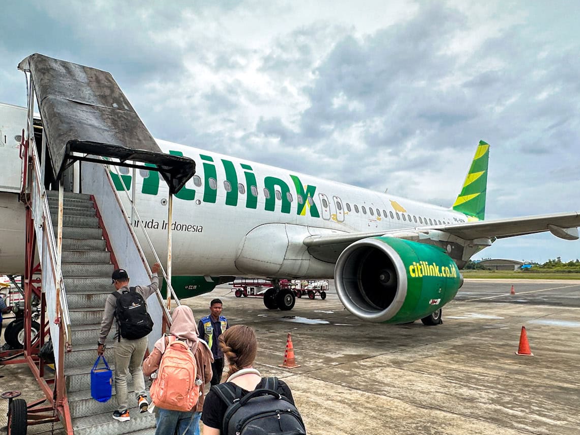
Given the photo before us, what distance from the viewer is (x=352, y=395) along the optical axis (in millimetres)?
5642

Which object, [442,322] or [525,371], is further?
[442,322]

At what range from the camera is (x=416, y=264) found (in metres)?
8.67

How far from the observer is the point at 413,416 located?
4956 millimetres

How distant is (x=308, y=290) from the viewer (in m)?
21.3

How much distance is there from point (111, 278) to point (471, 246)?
387 inches

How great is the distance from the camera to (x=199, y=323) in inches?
238

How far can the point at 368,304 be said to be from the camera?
9.05m

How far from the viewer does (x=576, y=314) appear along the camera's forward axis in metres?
16.3

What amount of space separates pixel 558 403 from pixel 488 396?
0.72 m

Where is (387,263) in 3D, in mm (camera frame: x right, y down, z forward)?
(2145, 1029, 10667)

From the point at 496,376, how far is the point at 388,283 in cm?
349

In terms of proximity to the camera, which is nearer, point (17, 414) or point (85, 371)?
point (17, 414)

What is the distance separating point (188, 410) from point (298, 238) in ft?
27.4

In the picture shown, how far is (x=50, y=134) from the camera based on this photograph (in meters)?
5.00

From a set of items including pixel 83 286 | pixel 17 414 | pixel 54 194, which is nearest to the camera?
pixel 17 414

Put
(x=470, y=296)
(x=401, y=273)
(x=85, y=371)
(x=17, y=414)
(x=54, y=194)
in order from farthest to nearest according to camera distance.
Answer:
(x=470, y=296)
(x=401, y=273)
(x=54, y=194)
(x=85, y=371)
(x=17, y=414)

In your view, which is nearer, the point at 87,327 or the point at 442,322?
the point at 87,327

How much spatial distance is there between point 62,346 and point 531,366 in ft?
22.6

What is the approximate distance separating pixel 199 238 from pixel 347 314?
23.3 feet

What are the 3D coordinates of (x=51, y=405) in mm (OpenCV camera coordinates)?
(-2437, 1910, 4665)

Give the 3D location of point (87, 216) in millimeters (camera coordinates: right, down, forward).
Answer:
(-2983, -15, 6717)

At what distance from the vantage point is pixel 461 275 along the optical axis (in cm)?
1025
